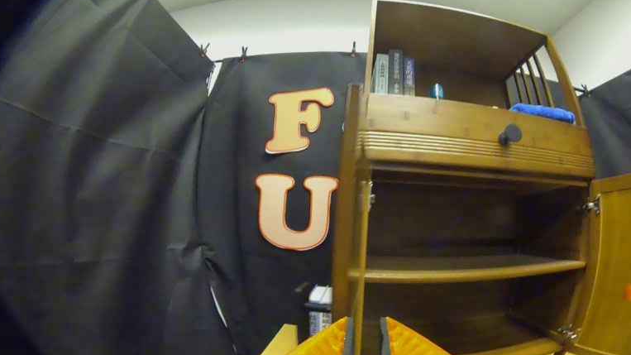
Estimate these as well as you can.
In camera coordinates, the blue cloth at pixel column 542, row 111 has a depth of 17.5 inches.
By my estimate, the black knob at pixel column 509, row 134 is 15.2 inches from the camera.
In this image, the depth of the surface at column 262, row 268 is roughly 40.7 inches.
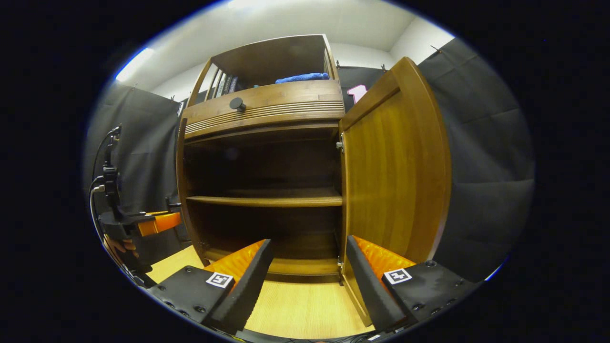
In camera coordinates, the brown wooden double-door shoe cabinet at pixel column 262, row 102 has a depth of 15.1 inches.
By my estimate, the surface at column 238, row 185 is 29.3 inches from the camera.
In this image, the depth of the surface at column 278, row 280 is roughly 16.9 inches.
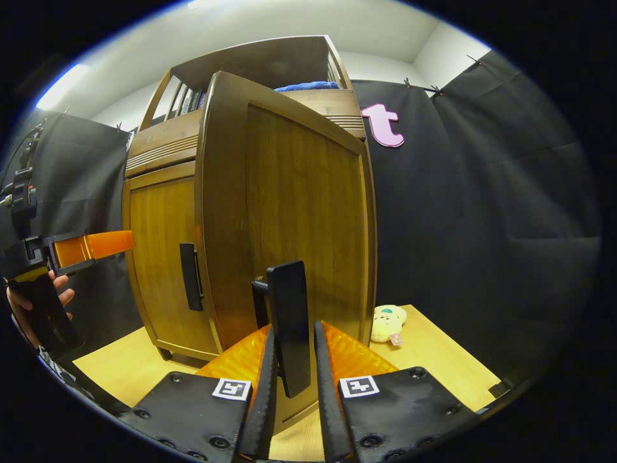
In camera coordinates, the small plush toy at pixel column 388, row 323 has a depth of 24.1 inches.
By my estimate, the surface at column 139, row 339 is 19.6 inches from the camera.
In this image, the depth of the surface at column 272, row 270 is roughly 4.5 inches.
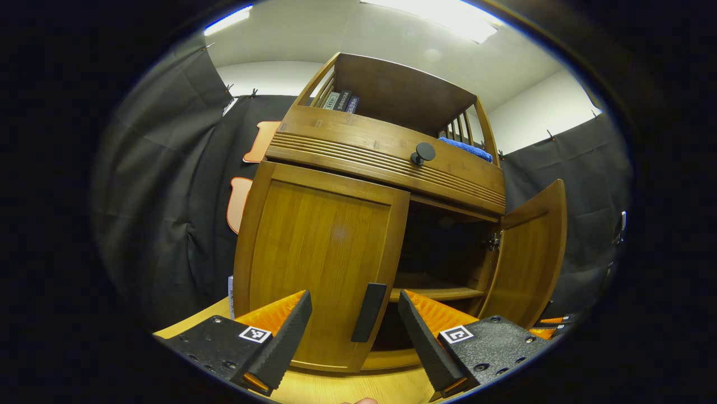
In camera coordinates, the round black knob at pixel column 423, row 152 has a depth of 11.4 inches.
By my estimate, the surface at column 414, row 201 is 12.7 inches from the camera.
In this image, the depth of the surface at column 461, row 150 is roughly 13.9 inches.
